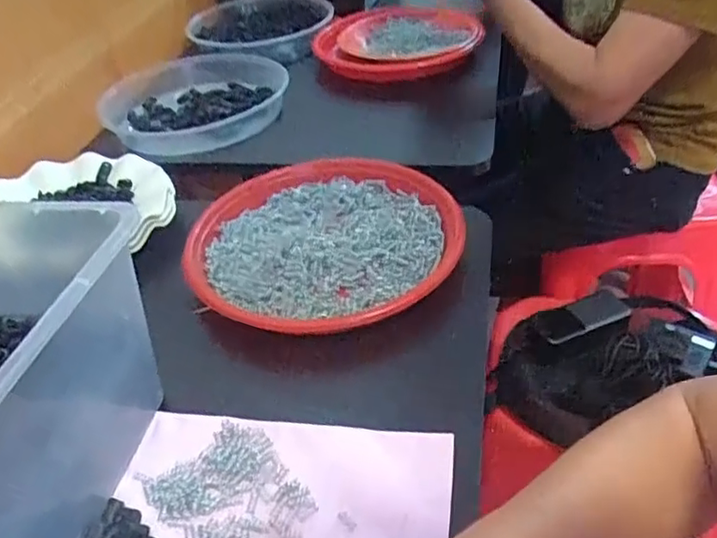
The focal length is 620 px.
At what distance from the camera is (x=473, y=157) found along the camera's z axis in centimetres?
121.3

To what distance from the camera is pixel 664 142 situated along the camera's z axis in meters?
0.87

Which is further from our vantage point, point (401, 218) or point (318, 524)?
point (401, 218)

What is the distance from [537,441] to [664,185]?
17.92 inches

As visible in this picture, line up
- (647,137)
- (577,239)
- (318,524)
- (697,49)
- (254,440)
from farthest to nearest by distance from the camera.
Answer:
1. (577,239)
2. (647,137)
3. (697,49)
4. (254,440)
5. (318,524)

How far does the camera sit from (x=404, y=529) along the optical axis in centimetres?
35.0

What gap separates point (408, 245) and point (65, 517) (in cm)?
32.5

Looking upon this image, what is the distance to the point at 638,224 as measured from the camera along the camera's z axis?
989 millimetres

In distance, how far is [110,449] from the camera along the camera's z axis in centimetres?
40.6

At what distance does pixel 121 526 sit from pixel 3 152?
0.57 metres

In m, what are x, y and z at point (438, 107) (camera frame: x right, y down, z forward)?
(0.125, -0.251, 0.972)

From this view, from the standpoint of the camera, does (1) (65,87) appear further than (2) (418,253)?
Yes

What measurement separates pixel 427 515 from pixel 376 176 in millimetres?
362

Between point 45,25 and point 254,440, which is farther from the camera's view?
point 45,25

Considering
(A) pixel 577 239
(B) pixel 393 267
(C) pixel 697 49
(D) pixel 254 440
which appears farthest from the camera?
(A) pixel 577 239

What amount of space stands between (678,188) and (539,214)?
0.21 metres

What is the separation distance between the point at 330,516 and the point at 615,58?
2.302 ft

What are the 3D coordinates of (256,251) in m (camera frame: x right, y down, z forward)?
(-0.090, -0.015, 0.554)

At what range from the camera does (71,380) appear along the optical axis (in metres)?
0.37

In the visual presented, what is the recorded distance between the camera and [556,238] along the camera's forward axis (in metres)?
1.02

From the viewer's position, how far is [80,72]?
2.535 feet

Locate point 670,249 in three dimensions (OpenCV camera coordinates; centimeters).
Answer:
(53.3, -3.4, 104.6)

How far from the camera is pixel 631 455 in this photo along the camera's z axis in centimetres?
33.6
